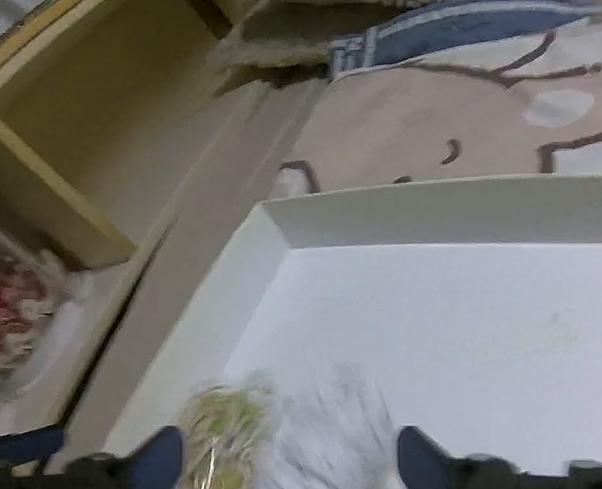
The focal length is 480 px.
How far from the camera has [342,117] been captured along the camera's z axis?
49.7 cm

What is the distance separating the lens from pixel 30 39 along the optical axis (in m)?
0.440

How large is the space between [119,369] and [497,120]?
431 mm

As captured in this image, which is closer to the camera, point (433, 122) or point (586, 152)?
point (586, 152)

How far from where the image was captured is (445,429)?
224mm

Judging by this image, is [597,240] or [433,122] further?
[433,122]

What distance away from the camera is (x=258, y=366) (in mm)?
323

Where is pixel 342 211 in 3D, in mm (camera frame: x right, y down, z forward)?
(30, -24, 348)

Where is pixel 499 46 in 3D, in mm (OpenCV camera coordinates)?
(208, -217, 456)

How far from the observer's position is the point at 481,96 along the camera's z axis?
423mm

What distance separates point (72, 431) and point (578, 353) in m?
0.468

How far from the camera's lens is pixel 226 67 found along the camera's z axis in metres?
0.731

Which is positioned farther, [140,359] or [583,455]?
[140,359]

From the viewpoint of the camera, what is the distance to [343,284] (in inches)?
13.33

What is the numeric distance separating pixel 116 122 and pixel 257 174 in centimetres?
38.9

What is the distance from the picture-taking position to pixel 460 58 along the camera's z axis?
475 millimetres

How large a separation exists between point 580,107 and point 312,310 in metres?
0.279

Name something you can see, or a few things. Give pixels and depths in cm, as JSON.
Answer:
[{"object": "bead bag", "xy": [224, 436], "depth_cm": 24.7}]
